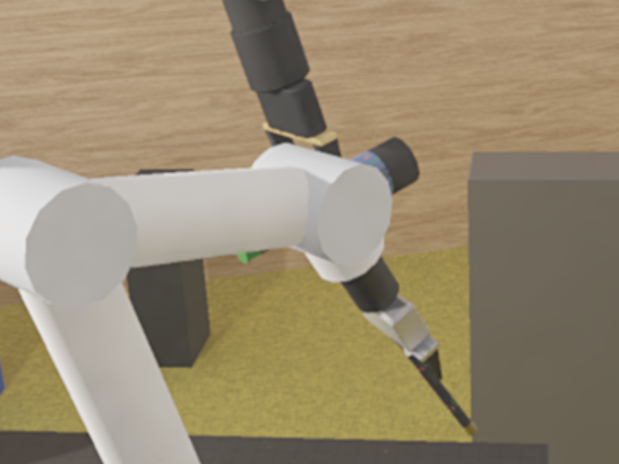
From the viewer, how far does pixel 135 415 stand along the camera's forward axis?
3.121 ft

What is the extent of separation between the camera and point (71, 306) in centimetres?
86.7

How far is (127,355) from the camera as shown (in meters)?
0.93

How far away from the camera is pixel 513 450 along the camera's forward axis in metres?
1.45

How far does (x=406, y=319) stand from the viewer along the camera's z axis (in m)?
1.15

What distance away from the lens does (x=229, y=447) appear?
4.933ft
